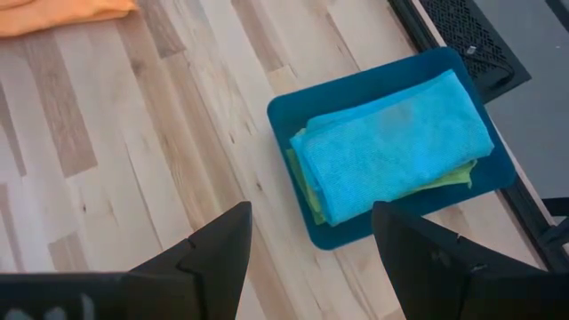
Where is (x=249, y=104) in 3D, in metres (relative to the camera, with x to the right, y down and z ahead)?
(-0.051, -0.081, 0.410)

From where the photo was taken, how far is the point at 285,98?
343 mm

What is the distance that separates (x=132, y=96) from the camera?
1.339ft

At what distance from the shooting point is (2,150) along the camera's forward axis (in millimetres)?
389

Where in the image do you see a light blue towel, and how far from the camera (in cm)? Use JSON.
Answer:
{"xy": [390, 146], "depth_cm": 31.7}

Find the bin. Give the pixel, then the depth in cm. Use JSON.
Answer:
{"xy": [289, 112], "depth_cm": 35.1}

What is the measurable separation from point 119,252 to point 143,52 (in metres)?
0.283

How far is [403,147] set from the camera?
31.7 centimetres

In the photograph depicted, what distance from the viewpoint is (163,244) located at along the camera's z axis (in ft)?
1.214

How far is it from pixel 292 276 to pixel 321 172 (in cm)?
14.9

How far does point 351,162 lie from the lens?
12.27 inches

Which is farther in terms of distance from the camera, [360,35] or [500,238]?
[360,35]

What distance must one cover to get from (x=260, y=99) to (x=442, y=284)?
0.371 metres

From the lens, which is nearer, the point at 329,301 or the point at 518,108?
the point at 329,301

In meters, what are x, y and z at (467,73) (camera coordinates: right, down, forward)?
(0.225, -0.109, 0.354)

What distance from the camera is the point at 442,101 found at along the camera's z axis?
0.321 m

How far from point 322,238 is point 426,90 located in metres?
0.205

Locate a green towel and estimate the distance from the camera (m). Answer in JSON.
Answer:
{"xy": [306, 192], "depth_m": 0.336}

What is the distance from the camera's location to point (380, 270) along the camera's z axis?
37.0 cm

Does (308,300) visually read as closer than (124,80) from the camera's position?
Yes
